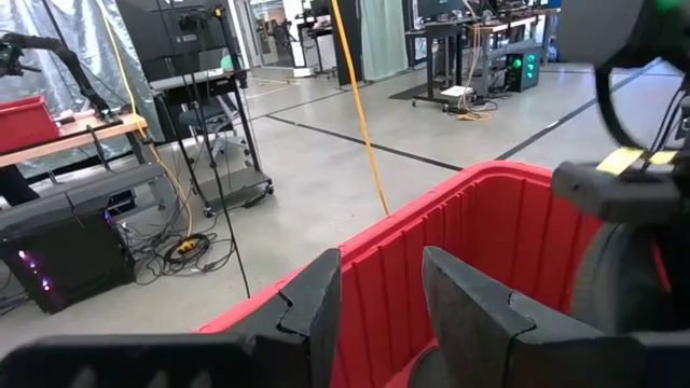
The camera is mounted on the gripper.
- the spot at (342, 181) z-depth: 2.8 meters
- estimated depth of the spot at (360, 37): 5.3 meters
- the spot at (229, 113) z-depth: 3.3 meters
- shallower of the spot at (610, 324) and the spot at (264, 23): The spot at (610, 324)
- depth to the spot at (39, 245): 1.8 meters
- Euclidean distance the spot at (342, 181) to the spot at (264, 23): 4.7 meters
